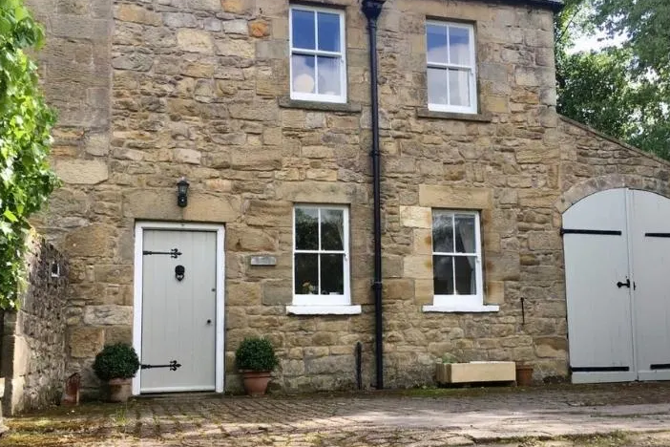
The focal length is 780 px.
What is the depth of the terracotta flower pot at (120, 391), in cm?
886.7
